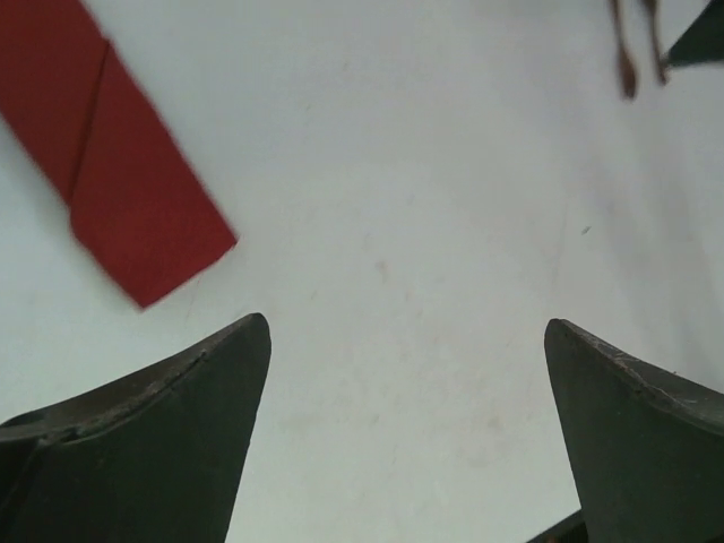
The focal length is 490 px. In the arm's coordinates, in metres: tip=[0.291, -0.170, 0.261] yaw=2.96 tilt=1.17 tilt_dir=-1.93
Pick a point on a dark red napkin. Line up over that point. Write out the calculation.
Dark red napkin: pixel (31, 45)
Where the gripper would land: (282, 371)
Error right in the picture ≈ -0.192 m
Error up in the picture ≈ 0.224 m
Picture right, in the arm's axes = (cos(yaw), sin(yaw)) = (cos(2.96), sin(2.96)) = (-0.984, 0.181)
Picture up, in the arm's axes = (-sin(yaw), cos(yaw)) = (-0.181, -0.984)
Move = error right * picture right + error up * picture up = -0.192 * (-0.984, 0.181) + 0.224 * (-0.181, -0.984) = (0.148, -0.255) m
Goal = tip + move = (0.291, -0.170) + (0.148, -0.255) = (0.439, -0.425) m
Distance to move = sqrt(0.148^2 + (-0.255)^2) = 0.295 m
Lined up before moving (within 0.02 m)? 0.295 >= 0.02, so no
